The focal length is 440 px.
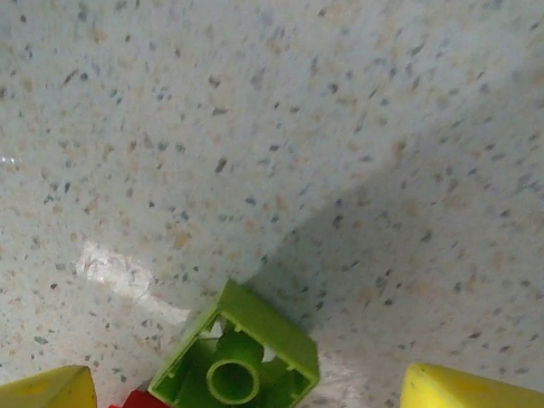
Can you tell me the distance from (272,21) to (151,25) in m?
0.032

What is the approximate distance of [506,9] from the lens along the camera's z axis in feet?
0.360

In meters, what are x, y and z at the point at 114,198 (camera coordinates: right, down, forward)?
(-0.045, -0.002, 0.123)

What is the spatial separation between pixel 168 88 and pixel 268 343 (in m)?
0.071

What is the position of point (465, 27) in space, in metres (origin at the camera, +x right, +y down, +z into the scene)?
(0.047, -0.043, 0.111)

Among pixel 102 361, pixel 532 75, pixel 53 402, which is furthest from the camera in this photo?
pixel 102 361

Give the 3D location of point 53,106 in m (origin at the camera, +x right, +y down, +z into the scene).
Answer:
(-0.061, -0.027, 0.119)

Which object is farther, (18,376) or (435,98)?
(18,376)

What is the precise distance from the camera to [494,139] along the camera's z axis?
115 mm

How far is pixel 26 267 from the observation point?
0.129 metres

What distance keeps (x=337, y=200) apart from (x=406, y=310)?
3.7 cm

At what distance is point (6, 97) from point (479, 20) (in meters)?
0.126

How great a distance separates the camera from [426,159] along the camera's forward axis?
11.7cm

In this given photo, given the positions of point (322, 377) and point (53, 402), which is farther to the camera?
point (322, 377)

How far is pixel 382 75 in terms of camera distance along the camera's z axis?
114 millimetres

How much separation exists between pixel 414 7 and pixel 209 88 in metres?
0.054

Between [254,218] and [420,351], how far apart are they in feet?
0.202

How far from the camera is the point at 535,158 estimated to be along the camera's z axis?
11.6 cm

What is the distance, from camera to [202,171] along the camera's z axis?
12.1 cm

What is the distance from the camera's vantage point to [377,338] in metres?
0.127

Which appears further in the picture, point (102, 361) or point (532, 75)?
point (102, 361)

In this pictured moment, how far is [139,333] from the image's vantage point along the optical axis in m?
0.131

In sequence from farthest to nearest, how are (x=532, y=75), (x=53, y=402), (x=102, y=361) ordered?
1. (x=102, y=361)
2. (x=532, y=75)
3. (x=53, y=402)
